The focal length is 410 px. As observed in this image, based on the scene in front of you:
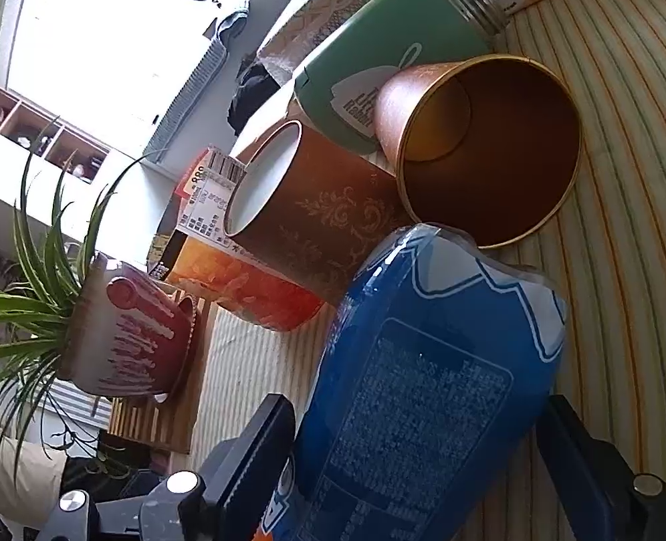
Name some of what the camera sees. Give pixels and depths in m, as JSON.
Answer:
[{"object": "green bottle", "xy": [398, 35], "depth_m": 0.188}]

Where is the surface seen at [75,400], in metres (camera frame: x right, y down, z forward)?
(-1.471, 0.677, 1.881)

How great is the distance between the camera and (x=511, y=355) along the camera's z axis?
0.085 meters

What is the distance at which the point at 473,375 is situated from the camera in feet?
0.282

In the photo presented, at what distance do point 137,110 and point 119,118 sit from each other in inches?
6.24

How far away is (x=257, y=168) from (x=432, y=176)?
0.087 meters

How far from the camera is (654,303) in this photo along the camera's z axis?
3.88 inches

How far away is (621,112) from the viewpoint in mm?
131

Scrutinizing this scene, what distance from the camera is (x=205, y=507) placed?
71mm

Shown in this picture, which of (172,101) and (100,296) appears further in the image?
(172,101)

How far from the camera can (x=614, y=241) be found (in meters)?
0.117

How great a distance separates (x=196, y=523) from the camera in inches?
2.69

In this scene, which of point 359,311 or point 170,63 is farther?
point 170,63

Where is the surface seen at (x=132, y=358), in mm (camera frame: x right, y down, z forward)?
(-219, 88, 397)

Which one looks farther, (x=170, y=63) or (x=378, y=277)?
(x=170, y=63)

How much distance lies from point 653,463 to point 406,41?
0.694 ft

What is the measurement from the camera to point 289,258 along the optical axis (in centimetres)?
15.2

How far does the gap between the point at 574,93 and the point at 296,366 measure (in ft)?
0.686
